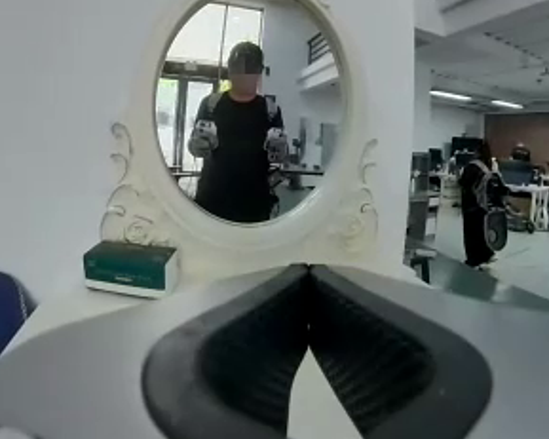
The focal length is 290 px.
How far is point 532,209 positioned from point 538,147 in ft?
3.922

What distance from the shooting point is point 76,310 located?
487 mm

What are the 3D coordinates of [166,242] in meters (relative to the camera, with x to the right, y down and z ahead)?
(-0.221, 0.053, 0.595)

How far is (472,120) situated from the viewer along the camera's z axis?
3997 millimetres

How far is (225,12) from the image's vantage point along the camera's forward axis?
0.509 m

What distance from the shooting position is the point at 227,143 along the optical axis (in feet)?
1.977

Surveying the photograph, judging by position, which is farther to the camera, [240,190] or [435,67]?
[435,67]

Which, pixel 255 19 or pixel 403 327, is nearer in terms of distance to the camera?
pixel 403 327

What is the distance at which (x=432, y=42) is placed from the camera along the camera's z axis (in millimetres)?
2510

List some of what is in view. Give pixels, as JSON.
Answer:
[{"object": "oval mirror", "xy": [247, 135]}]

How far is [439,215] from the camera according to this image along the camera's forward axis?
4.007m

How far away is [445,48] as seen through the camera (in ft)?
8.792

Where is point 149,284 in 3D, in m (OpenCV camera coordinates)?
(-0.217, 0.119, 0.505)

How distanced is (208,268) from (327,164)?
0.361m

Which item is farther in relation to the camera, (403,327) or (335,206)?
(335,206)

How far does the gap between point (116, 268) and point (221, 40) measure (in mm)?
496

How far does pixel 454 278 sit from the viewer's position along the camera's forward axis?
249.4 centimetres

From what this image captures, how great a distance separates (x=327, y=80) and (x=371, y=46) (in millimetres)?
159
